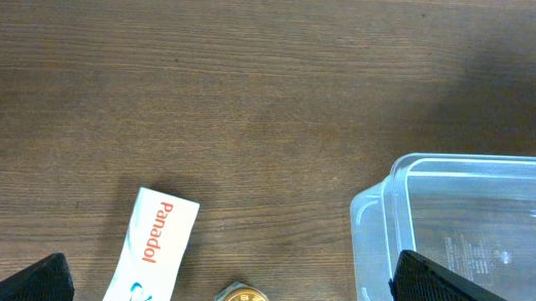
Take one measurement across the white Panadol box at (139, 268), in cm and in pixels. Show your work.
Real size ≈ 4.4 cm
Opposite edges: (118, 262), (175, 279)
Size in the image = √((175 − 118)² + (279 − 262)²) = 59 px
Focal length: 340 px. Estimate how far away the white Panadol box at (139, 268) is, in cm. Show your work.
Depth = focal length × real size / size in the image = 340 × 4.4 / 59 = 25.4 cm
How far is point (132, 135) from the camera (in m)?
0.31
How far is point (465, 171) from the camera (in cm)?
23.5
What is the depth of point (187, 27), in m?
0.36
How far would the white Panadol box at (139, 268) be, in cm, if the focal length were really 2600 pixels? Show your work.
Depth = focal length × real size / size in the image = 2600 × 4.4 / 59 = 193.9 cm
